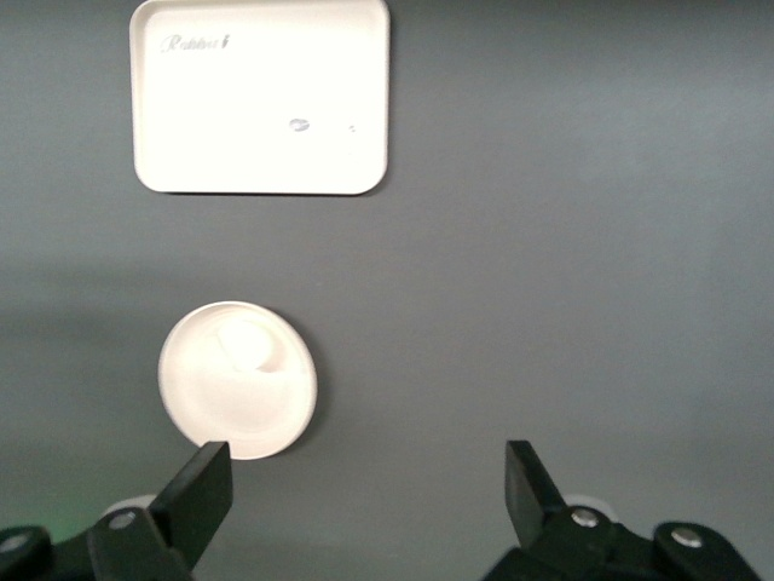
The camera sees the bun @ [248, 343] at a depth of 57 cm.
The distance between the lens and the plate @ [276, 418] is 58 cm.
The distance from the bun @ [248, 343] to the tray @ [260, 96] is 29 cm.
